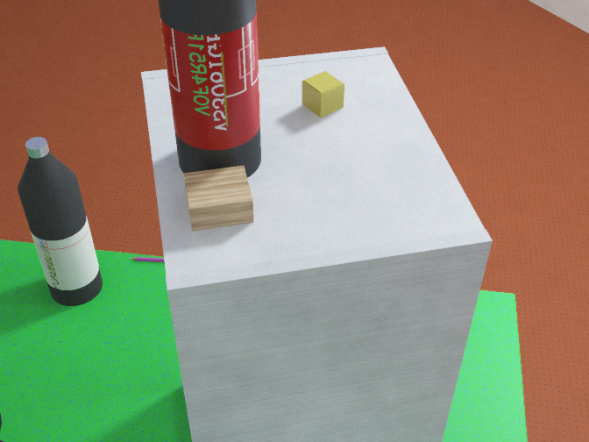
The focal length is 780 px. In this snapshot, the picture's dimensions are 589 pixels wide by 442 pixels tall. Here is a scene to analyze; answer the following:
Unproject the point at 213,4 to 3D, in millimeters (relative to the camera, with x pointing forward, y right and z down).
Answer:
(575, -60, -159)

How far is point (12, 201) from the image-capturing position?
271.6 centimetres

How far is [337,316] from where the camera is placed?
66.8cm

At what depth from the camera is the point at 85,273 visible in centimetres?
128.5

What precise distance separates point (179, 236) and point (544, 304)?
1.95 m

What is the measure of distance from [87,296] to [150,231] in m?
1.30

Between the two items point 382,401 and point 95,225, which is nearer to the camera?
point 382,401

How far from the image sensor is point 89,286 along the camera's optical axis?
1309 mm

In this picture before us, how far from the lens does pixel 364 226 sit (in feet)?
2.15

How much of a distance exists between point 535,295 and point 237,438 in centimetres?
182.7

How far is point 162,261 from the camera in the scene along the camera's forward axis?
1.39 metres

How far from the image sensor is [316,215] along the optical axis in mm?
666

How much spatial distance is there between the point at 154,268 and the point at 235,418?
2.218ft

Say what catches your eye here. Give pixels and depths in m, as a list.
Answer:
- cube (322, 94): 0.749 m
- block (218, 197): 0.644 m
- bottle (59, 226): 1.197 m

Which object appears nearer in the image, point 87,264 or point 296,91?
point 296,91

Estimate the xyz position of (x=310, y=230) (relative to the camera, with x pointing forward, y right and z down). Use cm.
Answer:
(65.3, 1.4, 0.8)

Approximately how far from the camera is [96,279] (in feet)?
4.33

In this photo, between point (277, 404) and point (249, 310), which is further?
point (277, 404)
